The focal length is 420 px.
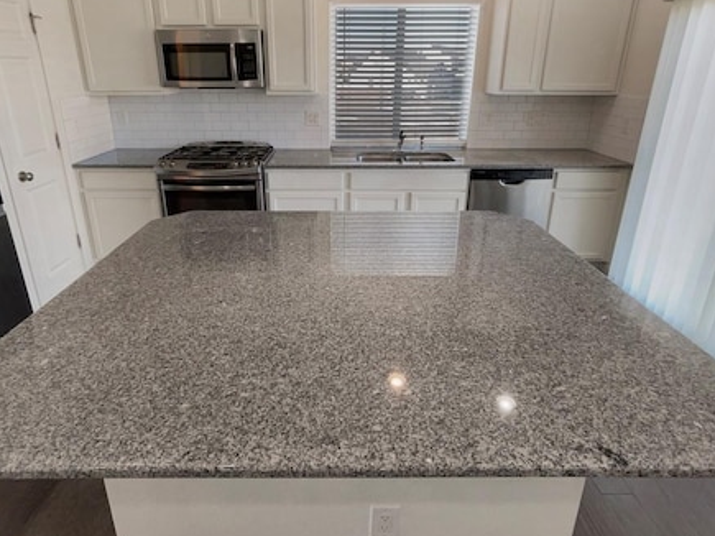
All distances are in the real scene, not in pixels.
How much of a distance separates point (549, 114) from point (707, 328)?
1.87 meters

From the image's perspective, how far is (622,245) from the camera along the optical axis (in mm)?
3075

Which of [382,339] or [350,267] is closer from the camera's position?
[382,339]

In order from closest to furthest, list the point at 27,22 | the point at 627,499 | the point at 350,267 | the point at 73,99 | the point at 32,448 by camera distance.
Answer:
1. the point at 32,448
2. the point at 350,267
3. the point at 627,499
4. the point at 27,22
5. the point at 73,99

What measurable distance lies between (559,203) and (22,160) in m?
3.57

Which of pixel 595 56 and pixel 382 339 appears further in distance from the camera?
pixel 595 56

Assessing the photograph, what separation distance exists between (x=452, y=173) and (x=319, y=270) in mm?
1950

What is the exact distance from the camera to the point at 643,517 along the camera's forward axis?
171 centimetres

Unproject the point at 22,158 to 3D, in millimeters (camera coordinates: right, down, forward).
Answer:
(-2007, -660, 2380)

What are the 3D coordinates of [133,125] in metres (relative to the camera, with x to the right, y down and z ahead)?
(-1.86, -1.19, 3.31)

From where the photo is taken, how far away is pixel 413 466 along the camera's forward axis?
744 mm

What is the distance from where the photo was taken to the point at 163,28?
274cm

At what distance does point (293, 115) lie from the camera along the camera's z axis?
3333mm

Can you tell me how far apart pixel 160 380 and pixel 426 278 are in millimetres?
776

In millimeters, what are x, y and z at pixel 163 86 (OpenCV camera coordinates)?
(-1432, -1344, 2911)

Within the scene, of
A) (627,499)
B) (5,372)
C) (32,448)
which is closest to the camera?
(32,448)

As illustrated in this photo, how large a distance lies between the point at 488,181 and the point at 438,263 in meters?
1.86

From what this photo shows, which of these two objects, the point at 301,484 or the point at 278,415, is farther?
the point at 301,484

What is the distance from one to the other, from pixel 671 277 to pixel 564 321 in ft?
6.75

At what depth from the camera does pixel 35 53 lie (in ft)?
7.93

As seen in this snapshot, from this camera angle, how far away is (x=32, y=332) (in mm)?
1022

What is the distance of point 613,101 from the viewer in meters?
3.14

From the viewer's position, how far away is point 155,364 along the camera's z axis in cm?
93
